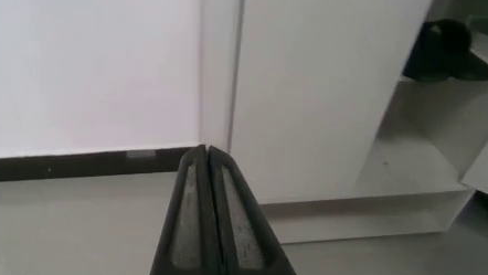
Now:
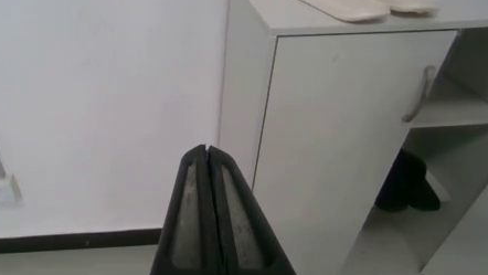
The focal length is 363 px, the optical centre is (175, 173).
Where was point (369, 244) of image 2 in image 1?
[391, 155]
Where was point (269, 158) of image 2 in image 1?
out of view
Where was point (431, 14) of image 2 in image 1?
out of view
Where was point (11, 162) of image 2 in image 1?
out of view
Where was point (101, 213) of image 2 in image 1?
[61, 128]
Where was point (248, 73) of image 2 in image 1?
out of view
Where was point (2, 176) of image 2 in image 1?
out of view
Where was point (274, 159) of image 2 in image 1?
out of view
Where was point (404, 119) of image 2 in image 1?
out of view
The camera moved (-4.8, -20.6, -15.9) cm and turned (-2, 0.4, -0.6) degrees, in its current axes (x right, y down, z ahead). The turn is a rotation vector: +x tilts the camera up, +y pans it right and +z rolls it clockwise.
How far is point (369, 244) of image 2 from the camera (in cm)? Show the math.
Match in image 1: (391, 155)
Lens distortion: small
Without the rotation = (391, 155) rotated by (2, -0.4, 0.6) degrees = (388, 145)
Parallax in y = 145 - 244 = -99 px
Pixels from centre = 145 - 173 = -28 px
Depth = (focal length × move down - pixels from centre × move ahead) / parallax = (363 × (-20.6) - (-28) × (-15.9)) / (-99) = (-7477.8 - 445.2) / (-99) = -7923 / (-99) = 80.0 cm
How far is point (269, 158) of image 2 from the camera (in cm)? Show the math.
Match in image 1: out of view, so can't triangulate
Depth ≈ 49.1 cm
